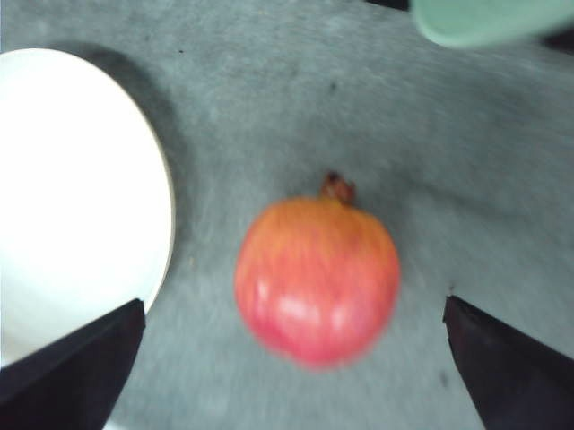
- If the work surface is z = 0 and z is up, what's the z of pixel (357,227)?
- 5.3 cm
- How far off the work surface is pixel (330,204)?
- 4.7 cm
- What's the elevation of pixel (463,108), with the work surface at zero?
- 0.0 cm
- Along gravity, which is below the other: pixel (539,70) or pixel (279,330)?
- Pixel (539,70)
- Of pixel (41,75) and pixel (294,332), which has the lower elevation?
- Pixel (41,75)
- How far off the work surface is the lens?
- 22.6 cm
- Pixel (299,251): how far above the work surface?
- 6.6 cm
